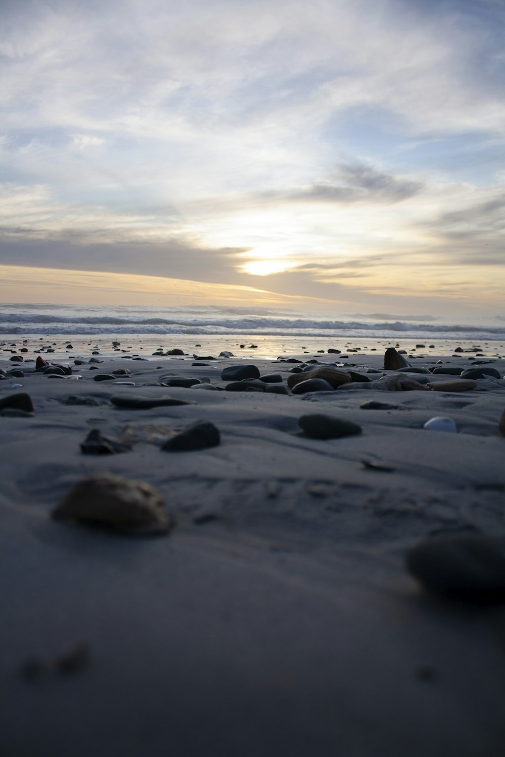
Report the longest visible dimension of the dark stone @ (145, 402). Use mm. 112 mm.
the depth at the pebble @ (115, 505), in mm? 510 mm.
